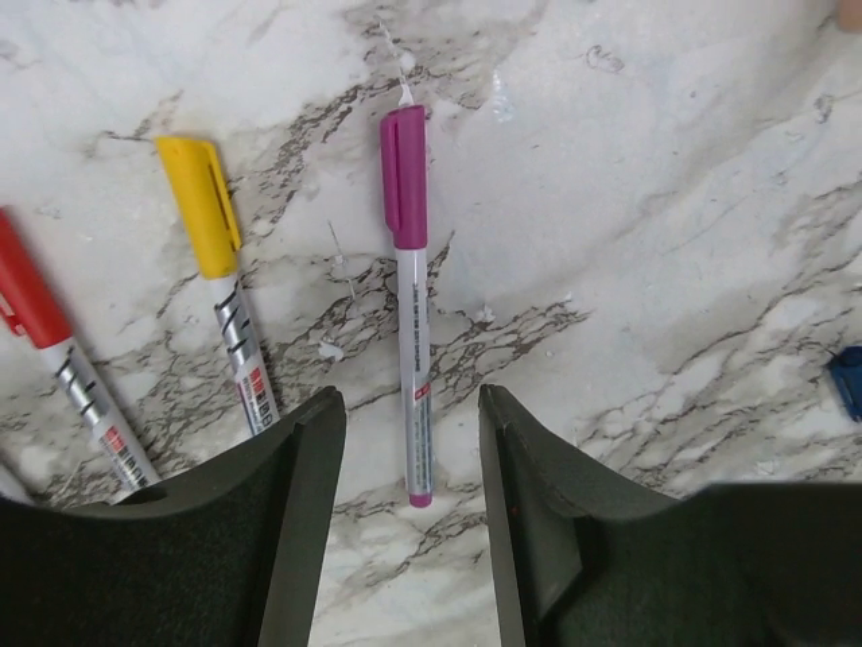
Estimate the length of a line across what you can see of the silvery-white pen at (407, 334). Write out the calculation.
Physical span ≈ 13.9 cm
Edge pixels: (402, 108), (411, 503)
Apparent span = sqrt((411 - 402)^2 + (503 - 108)^2) = 395 px
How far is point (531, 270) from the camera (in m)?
0.182
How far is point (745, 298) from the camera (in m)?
0.197
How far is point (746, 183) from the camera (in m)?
0.181
